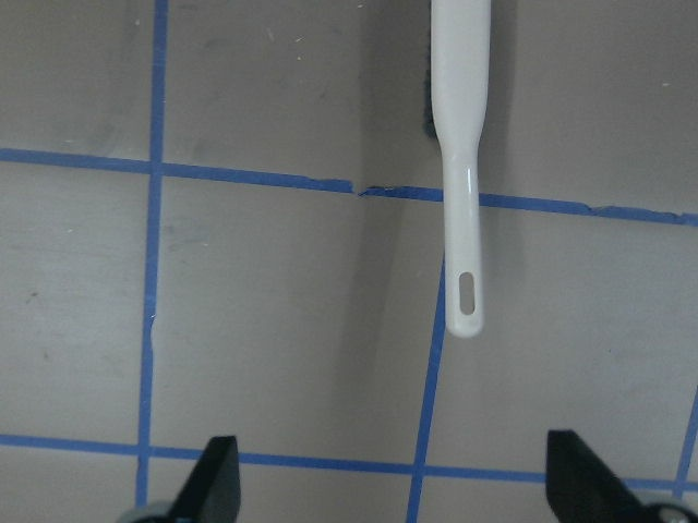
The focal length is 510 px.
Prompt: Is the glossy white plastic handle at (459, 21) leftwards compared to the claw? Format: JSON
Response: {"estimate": false}

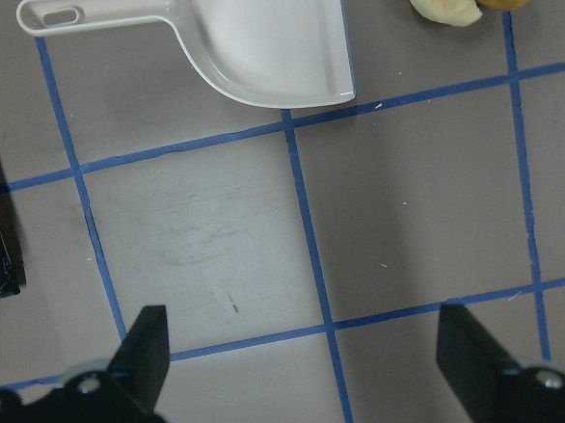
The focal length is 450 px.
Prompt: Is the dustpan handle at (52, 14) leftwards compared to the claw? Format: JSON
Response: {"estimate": true}

